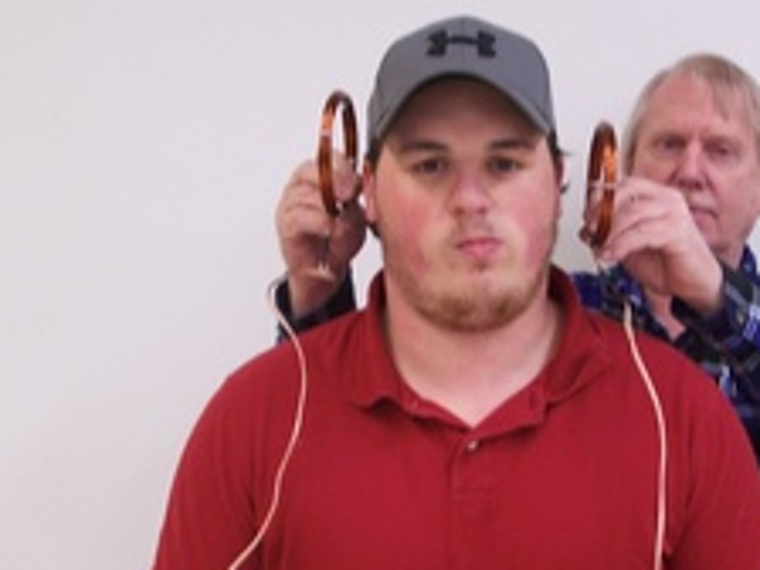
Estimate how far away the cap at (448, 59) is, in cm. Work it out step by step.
Endpoints: (368, 97), (553, 97)
Real size ≈ 16.4 cm
Apparent size = 553 − 368 = 185 px
Focal length ≈ 1740 px
Distance from the camera = focal length × real size ÷ apparent size = 1740 × 16.4 ÷ 185 = 154.2 cm
